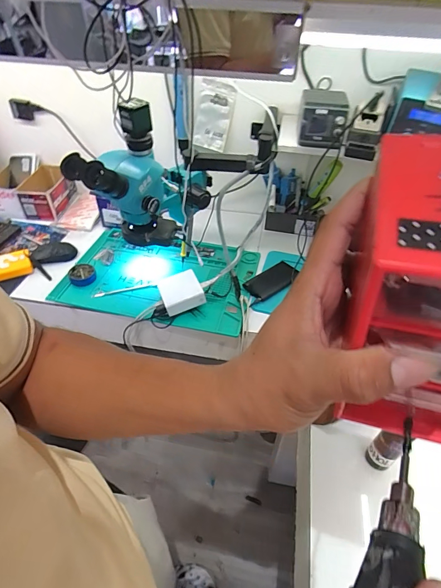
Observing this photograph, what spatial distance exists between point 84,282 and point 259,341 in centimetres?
70.0

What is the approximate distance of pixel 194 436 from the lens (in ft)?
4.346

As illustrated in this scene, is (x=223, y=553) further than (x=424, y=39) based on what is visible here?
Yes

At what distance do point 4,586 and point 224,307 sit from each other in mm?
634

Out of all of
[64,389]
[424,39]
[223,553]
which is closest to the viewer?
[64,389]

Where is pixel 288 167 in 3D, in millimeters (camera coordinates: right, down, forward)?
(174, -326, 902)

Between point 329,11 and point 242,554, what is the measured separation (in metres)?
1.339

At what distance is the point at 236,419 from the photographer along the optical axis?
8.46 inches

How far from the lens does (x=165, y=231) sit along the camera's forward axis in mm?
782

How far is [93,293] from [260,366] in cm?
67.9

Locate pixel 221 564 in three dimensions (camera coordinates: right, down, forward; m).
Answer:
(0.003, 0.829, 1.075)

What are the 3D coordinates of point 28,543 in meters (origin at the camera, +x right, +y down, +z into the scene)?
(-0.094, 0.121, 0.171)

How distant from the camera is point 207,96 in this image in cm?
84.0

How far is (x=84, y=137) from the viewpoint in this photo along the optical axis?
92.4 cm

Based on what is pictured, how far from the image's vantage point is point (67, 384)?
0.281m

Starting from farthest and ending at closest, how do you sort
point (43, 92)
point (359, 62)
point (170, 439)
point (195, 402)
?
point (170, 439) > point (43, 92) > point (359, 62) > point (195, 402)

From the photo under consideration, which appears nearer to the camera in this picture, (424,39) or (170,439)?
(424,39)

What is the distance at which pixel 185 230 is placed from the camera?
78.1cm

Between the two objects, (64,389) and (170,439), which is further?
(170,439)

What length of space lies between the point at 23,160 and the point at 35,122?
0.129 m

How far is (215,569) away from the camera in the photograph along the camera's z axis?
3.502 ft

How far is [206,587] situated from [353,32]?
4.316ft

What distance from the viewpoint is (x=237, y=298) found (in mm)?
763
